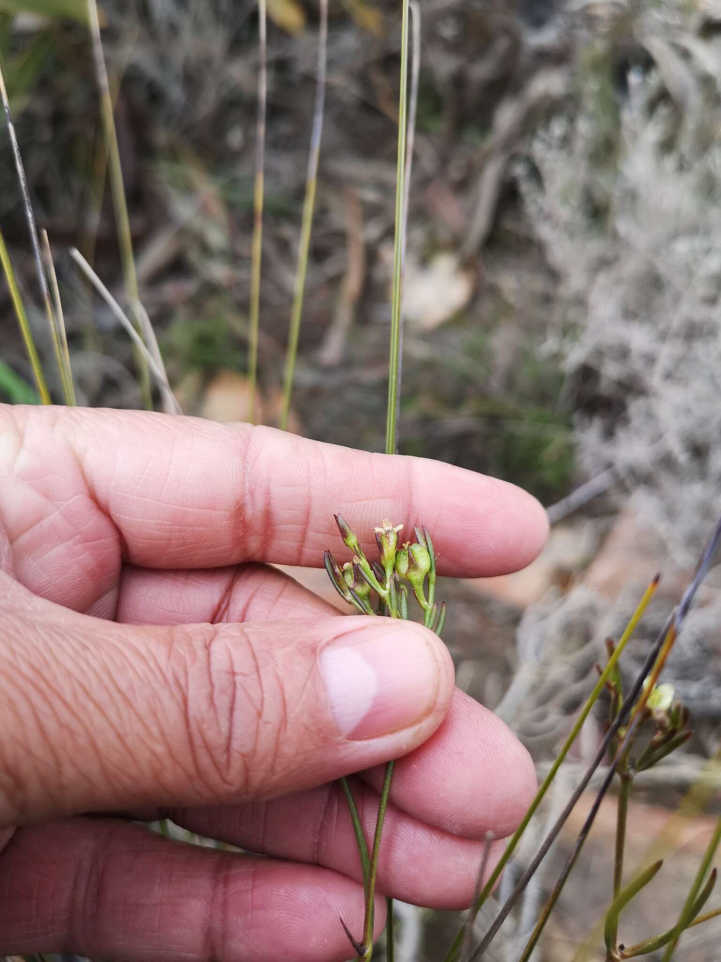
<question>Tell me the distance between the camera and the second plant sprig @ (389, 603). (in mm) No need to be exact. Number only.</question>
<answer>155</answer>
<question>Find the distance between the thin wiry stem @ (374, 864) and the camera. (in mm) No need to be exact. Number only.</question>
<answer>145</answer>
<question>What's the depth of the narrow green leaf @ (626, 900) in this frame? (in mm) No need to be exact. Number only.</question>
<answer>132</answer>
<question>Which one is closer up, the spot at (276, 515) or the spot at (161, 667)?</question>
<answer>spot at (161, 667)</answer>
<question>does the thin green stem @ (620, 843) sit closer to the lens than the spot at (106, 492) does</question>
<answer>Yes.</answer>
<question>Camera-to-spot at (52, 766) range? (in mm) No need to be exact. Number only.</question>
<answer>137</answer>
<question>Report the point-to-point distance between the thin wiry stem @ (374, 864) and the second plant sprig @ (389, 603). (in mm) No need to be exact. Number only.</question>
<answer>36</answer>
